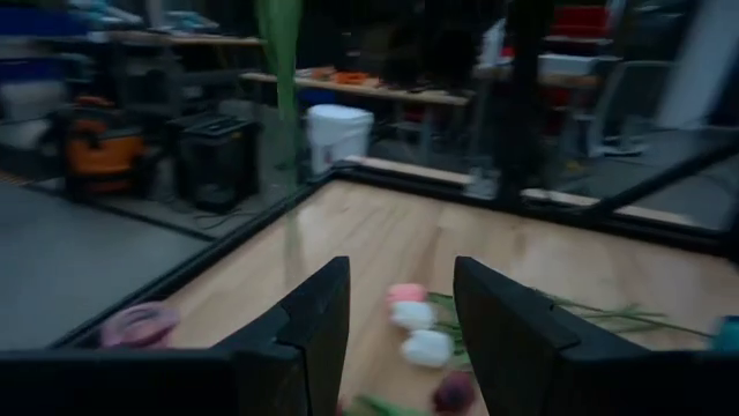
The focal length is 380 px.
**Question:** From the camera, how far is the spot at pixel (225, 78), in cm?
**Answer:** 369.7

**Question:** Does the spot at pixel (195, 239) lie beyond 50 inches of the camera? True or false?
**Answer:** true

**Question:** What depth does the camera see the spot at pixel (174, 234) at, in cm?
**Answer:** 223.3

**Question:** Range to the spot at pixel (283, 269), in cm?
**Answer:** 50.8

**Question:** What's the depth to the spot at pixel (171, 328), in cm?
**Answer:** 20.2

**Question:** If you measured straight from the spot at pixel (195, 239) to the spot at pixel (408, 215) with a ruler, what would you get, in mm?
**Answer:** 1866

